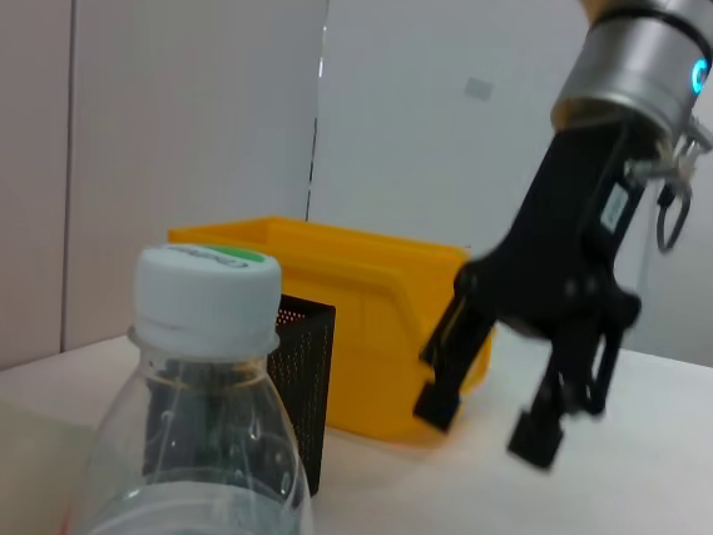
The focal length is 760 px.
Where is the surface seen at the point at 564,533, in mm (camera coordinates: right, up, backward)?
(116, -148, -431)

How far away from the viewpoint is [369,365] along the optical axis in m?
0.51

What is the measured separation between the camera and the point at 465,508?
44.5 centimetres

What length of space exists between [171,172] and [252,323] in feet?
1.90

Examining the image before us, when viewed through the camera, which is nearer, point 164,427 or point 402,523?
point 164,427

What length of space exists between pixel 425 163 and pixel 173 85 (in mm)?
339

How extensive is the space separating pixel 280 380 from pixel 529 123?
58.4 centimetres

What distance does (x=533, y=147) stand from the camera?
873 mm

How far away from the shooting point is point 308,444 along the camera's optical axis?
42.1cm

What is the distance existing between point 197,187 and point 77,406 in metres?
0.29

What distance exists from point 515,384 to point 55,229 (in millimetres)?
406

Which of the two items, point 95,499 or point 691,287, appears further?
point 691,287

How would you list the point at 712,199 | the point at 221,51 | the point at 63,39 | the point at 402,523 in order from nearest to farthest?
the point at 402,523
the point at 63,39
the point at 221,51
the point at 712,199

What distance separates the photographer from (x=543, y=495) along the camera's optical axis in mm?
472

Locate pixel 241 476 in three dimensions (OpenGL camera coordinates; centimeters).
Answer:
(-2.5, -4.6, -16.7)

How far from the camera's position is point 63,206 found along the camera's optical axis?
23.57 inches

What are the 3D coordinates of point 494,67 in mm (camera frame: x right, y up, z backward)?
(156, 227, -873)

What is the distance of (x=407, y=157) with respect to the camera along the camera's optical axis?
0.93 m

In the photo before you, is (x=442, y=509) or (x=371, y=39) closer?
(x=442, y=509)

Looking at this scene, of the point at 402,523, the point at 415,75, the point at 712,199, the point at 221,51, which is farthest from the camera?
the point at 712,199

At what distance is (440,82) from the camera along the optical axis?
2.943ft

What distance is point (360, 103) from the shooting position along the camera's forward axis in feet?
3.08

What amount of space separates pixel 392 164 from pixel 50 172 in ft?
1.49
